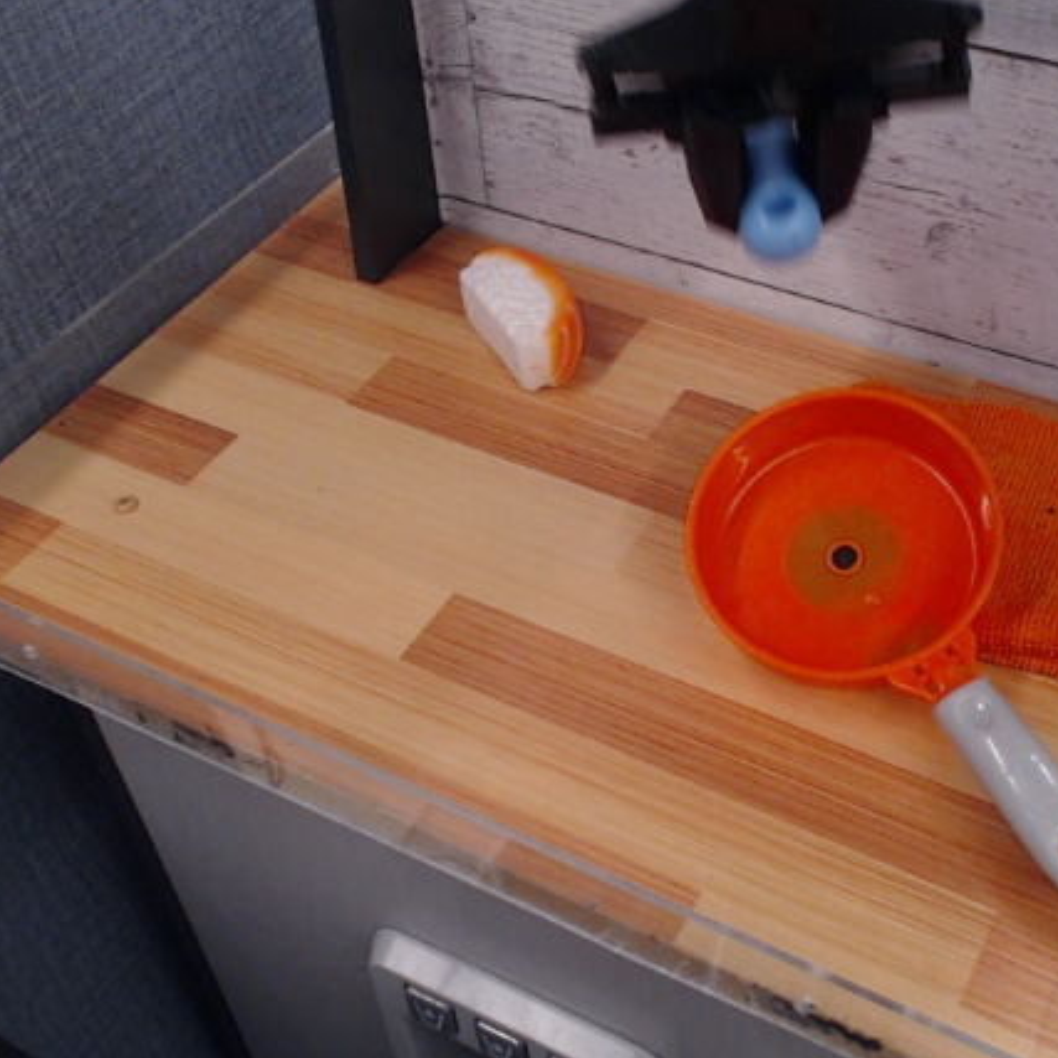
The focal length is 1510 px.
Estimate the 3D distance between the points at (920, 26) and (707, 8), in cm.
5.6
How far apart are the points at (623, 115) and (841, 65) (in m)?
0.06
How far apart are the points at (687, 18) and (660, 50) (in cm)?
1.3
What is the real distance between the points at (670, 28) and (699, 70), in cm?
1.7
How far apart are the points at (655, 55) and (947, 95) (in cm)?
8.1
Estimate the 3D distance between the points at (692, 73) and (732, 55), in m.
0.01
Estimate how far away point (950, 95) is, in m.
0.41
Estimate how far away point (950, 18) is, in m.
0.39
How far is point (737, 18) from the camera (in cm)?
36.7
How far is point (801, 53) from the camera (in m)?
0.38
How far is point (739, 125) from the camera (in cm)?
41.1
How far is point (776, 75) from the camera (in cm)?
38.4
